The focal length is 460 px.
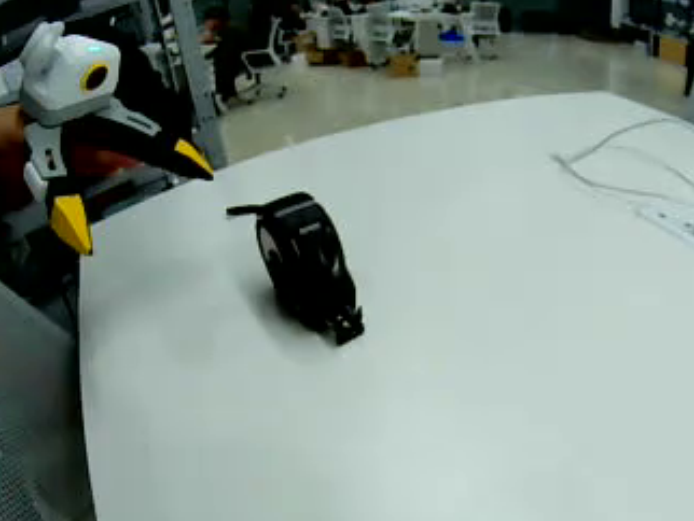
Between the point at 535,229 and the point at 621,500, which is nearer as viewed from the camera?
the point at 621,500

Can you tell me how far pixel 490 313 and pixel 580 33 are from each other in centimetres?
590.7

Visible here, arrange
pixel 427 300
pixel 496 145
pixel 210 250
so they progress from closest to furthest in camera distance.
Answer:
pixel 427 300, pixel 210 250, pixel 496 145

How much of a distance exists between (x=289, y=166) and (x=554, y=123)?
458mm

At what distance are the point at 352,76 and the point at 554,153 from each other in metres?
3.761

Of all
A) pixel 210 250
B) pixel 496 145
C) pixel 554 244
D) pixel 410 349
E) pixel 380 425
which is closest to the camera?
pixel 380 425

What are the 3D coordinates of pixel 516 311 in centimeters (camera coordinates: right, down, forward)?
(12.8, 3.6, 32.8)

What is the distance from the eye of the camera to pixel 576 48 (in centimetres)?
459.7

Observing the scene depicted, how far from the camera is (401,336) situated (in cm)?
31.7

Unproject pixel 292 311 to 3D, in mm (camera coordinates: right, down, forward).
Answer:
(-42, 38, 344)

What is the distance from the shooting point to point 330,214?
1.575 ft

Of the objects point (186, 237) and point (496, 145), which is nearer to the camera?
point (186, 237)

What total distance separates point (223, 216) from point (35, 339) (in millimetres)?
250

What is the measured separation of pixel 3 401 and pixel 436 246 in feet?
1.255

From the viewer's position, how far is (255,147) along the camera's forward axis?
9.057 feet

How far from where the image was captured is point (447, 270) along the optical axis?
0.378 metres

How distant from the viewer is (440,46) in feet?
13.003

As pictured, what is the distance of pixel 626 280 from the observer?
34.7cm

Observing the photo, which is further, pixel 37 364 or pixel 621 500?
pixel 37 364

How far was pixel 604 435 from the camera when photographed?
0.227m

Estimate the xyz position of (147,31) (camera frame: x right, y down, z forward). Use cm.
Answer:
(-65.6, -79.5, 129.3)

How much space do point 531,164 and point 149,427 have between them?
0.530 metres

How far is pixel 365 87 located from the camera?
3669 mm
